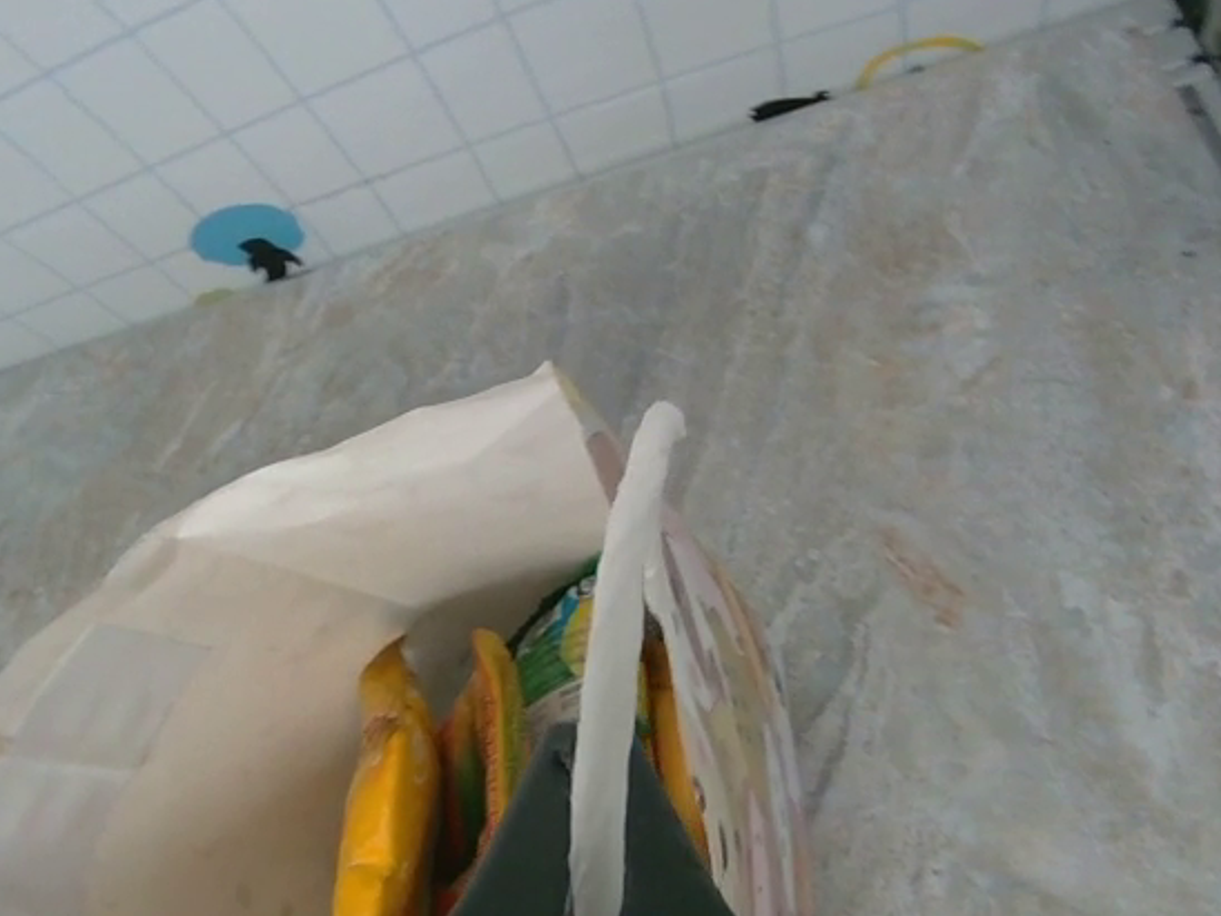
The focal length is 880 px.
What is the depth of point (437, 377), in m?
0.56
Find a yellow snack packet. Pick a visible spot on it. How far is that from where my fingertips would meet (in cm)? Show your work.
Where the fingertips would meet: at (588, 768), depth ≈ 9.5 cm
Yellow snack packet: at (391, 814), depth ≈ 19.5 cm
Forward = object depth - fingertip depth = 19.5 - 9.5 = 10.0 cm
Right of the fingertips ≈ -4.2 cm
Down from the fingertips ≈ 4.7 cm
Total distance = √(forward² + right² + down²) = √(10.0² + (-4.2)² + 4.7²) = 11.8 cm
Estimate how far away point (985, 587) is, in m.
0.39
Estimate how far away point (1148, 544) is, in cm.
37.0
